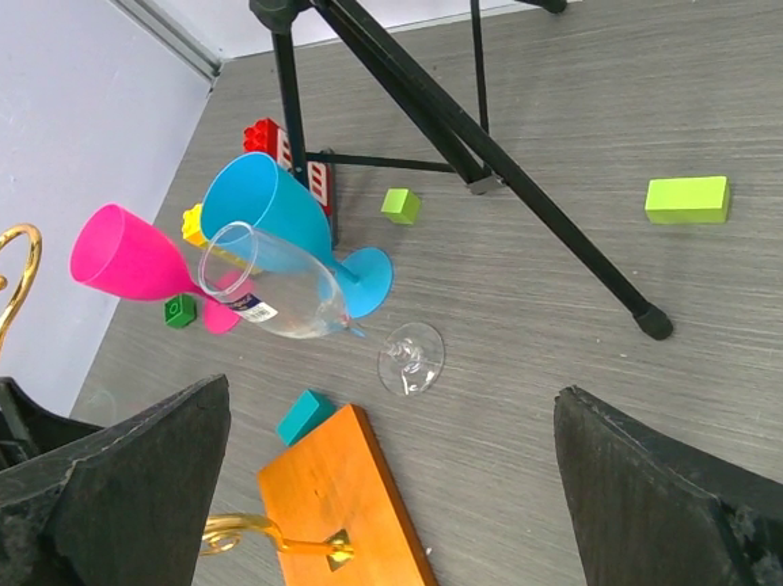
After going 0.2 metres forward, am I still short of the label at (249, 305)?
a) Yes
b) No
b
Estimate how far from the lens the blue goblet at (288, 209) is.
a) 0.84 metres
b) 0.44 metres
b
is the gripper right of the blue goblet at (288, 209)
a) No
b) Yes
b
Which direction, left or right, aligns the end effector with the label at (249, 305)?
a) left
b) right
a
